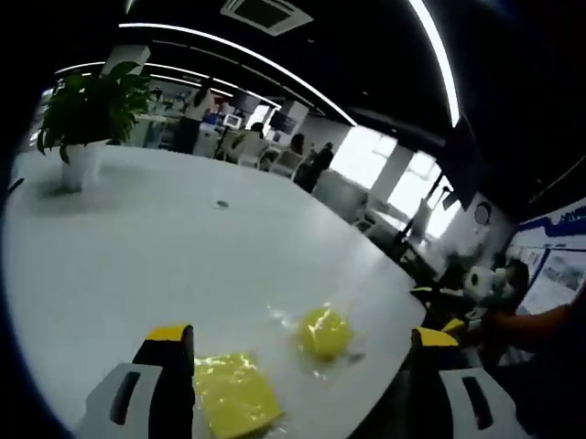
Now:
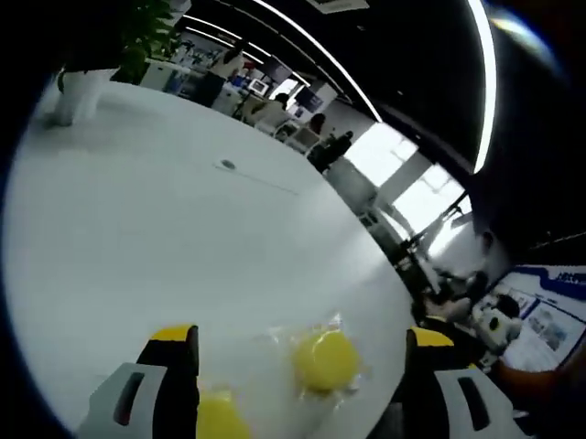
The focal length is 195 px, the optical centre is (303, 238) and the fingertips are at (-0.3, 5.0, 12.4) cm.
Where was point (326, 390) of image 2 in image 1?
[331, 358]
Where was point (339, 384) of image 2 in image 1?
[339, 350]
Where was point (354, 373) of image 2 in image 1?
[352, 338]
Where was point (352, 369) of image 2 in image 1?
[349, 335]
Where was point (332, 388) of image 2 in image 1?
[334, 354]
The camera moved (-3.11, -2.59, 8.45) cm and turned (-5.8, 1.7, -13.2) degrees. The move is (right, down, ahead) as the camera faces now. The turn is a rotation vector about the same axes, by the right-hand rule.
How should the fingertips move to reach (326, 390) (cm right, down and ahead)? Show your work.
Match in image 1: (331, 358)
Lens distortion: too large to triangulate
Depth ≈ 18.7 cm
Right of the camera ≈ 2.9 cm
Down from the camera ≈ 19.1 cm
Offset = (right, down, depth) − fingertips = (2.9, 19.1, 18.7) − (-0.3, 5.0, 12.4) = (3.2, 14.1, 6.3) cm
Between the fingers? no
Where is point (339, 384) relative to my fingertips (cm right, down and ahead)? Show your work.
Match in image 1: (339, 350)
Lens distortion: too large to triangulate
Depth ≈ 16.7 cm
Right of the camera ≈ 4.0 cm
Down from the camera ≈ 16.1 cm
Offset = (right, down, depth) − fingertips = (4.0, 16.1, 16.7) − (-0.3, 5.0, 12.4) = (4.3, 11.1, 4.3) cm
Between the fingers? no
